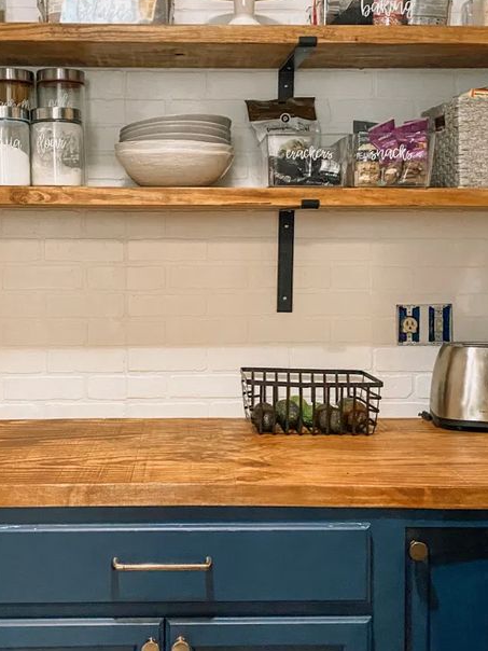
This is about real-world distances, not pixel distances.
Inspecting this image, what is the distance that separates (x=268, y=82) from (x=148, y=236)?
53 centimetres

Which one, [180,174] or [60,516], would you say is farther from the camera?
[180,174]

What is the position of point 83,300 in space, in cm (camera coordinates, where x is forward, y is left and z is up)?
(223, 44, 7)

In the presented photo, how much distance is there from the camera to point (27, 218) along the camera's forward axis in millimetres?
2204

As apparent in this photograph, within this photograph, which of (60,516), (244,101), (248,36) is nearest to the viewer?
(60,516)

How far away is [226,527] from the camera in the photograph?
1.63m

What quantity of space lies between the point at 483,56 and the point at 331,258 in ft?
2.10

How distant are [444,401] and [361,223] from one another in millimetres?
528

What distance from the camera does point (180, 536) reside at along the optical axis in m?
1.61

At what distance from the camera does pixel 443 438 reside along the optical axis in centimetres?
206

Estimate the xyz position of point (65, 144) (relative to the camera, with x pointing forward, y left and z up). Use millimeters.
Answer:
(1929, 423, 427)

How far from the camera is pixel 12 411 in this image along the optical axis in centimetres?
223

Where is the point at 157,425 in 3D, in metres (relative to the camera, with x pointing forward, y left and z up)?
(2.17, 0.23, -0.26)

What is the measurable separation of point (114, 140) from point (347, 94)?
25.5 inches

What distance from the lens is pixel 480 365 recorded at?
2.08 m

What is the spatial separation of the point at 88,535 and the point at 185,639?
27 cm

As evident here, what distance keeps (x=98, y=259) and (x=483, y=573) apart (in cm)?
122

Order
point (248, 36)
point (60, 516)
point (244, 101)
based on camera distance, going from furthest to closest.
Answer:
point (244, 101), point (248, 36), point (60, 516)

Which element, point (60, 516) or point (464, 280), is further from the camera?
point (464, 280)

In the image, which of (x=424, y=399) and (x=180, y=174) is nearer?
(x=180, y=174)

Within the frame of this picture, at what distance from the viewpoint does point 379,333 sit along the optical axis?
91.6 inches

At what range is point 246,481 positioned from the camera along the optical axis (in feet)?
5.38

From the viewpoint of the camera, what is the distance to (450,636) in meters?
1.67
